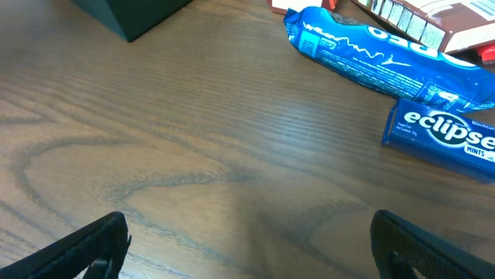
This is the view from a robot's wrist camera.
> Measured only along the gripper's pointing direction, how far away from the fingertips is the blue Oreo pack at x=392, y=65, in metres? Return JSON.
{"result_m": 0.134}
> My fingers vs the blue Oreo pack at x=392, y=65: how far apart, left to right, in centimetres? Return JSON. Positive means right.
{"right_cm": 11.7}
